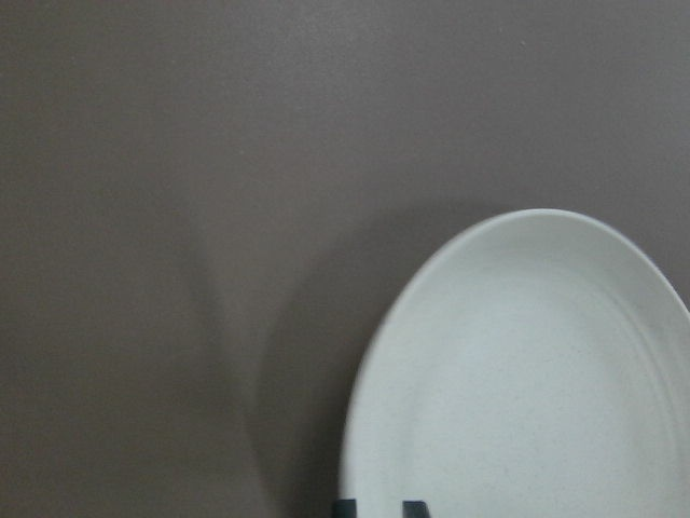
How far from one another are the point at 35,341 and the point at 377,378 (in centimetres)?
12.5

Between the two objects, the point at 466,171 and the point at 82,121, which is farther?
the point at 466,171

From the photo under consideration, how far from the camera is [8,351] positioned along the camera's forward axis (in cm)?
17.6

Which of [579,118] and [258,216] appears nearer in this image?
[258,216]

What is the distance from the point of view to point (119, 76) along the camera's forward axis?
199 millimetres

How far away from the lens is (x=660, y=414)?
0.799 ft

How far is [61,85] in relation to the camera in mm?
193

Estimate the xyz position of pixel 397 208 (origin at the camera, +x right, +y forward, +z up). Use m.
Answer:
(0.024, 0.228, 0.024)

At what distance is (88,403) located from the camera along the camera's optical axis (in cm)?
18.0

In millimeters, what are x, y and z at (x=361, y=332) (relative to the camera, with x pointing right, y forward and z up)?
(7, 214, -30)

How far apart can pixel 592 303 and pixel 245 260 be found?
0.16m

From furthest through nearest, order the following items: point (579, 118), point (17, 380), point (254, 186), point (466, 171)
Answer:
1. point (579, 118)
2. point (466, 171)
3. point (254, 186)
4. point (17, 380)

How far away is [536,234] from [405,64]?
10.2 centimetres

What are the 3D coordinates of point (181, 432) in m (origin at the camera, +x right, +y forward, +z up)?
(-0.061, 0.187, -0.064)

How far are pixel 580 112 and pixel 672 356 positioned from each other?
0.13 metres

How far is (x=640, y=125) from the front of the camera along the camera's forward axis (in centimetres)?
28.0

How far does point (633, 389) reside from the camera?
0.794 ft

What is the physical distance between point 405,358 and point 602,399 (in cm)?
10.8

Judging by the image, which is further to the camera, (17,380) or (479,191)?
(479,191)

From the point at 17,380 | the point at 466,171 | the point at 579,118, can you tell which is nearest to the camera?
the point at 17,380

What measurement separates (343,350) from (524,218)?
9.3cm

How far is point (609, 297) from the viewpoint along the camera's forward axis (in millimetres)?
240

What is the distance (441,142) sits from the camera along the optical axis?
0.24 m
